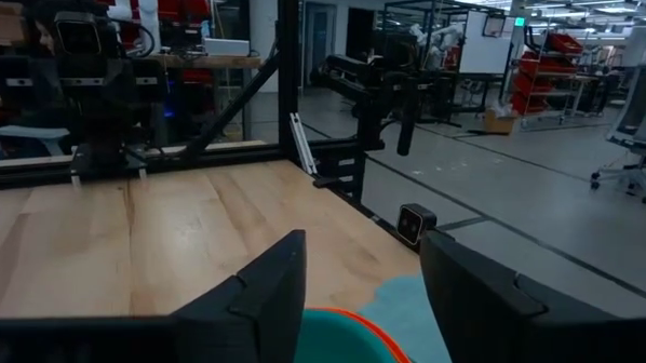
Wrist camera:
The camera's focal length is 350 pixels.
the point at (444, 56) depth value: 4794 mm.
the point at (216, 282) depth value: 390 mm.
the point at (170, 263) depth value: 420 mm.
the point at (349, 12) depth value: 5089 mm.
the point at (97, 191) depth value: 608 mm.
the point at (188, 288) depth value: 378 mm.
